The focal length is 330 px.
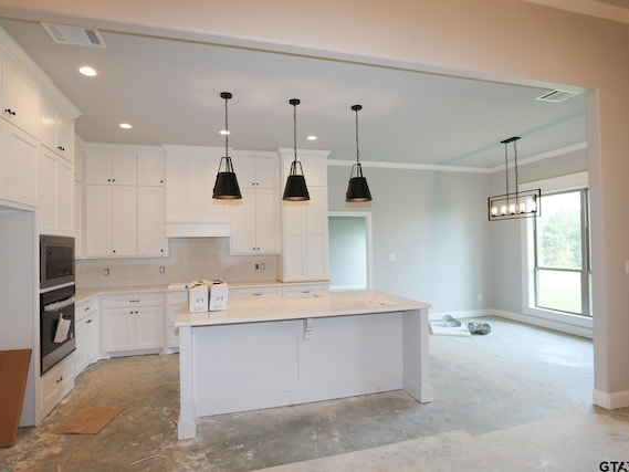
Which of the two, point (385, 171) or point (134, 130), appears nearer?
point (134, 130)

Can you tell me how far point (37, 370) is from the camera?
257 centimetres

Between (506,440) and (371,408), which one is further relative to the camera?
(371,408)

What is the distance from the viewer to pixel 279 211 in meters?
5.06

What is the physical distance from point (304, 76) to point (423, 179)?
405 centimetres

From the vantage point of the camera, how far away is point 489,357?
4.23 metres

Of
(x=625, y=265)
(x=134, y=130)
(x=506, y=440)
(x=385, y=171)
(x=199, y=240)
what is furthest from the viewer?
(x=385, y=171)

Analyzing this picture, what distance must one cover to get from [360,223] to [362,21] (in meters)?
7.86

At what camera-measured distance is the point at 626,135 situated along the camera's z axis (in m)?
2.91

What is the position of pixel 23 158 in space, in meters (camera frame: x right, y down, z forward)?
(-2.27, -0.60, 2.50)

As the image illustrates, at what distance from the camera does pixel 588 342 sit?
483cm

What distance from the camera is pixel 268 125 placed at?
12.9 ft

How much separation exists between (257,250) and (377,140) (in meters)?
2.37

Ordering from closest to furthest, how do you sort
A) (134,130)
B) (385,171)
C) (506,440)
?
(506,440)
(134,130)
(385,171)

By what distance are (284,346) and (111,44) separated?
8.83 ft

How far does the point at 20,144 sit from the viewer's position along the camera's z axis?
246cm

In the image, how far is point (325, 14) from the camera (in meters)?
2.08

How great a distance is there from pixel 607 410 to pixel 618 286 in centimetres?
100

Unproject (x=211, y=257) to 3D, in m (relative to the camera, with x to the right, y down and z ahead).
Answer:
(-1.60, 0.33, 5.10)

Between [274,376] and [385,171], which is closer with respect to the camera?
[274,376]

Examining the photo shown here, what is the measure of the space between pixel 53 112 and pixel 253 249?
2859 millimetres

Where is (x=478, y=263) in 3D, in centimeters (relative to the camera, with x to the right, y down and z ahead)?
(318, 54, 663)

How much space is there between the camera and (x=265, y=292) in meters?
4.74
